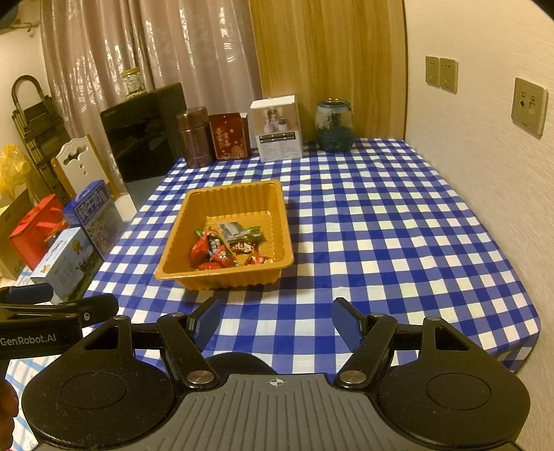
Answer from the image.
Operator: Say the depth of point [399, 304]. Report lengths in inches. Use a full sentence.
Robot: The estimated depth of point [399, 304] from the camera is 13.7 in.
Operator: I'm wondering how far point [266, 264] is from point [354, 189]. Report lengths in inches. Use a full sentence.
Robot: Point [266, 264] lies at a distance from point [354, 189] of about 13.8 in.
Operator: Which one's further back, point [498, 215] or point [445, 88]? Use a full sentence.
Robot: Checking point [498, 215] against point [445, 88], the farther from the camera turns out to be point [445, 88].
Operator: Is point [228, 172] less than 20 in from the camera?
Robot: Nope
